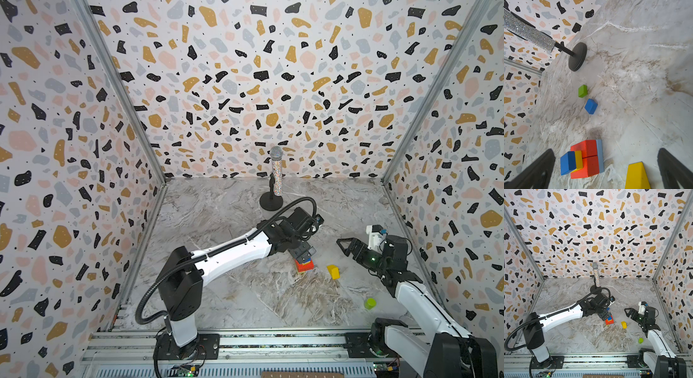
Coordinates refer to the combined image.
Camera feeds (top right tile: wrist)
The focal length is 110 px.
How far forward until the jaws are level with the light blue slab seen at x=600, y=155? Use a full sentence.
The remaining forward travel before the fingers are even with the light blue slab seen at x=600, y=155 is 0.088m.
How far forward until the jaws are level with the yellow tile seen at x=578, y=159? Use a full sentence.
The remaining forward travel before the fingers are even with the yellow tile seen at x=578, y=159 is 0.069m.
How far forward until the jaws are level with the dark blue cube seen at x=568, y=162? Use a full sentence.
The remaining forward travel before the fingers are even with the dark blue cube seen at x=568, y=162 is 0.057m.
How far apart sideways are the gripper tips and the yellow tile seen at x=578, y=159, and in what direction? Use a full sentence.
The side offset from the fingertips to the yellow tile seen at x=578, y=159 works out to 0.051m to the left.
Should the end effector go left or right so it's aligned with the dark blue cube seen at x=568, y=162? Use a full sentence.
To center on the dark blue cube seen at x=568, y=162, the arm must translate left.
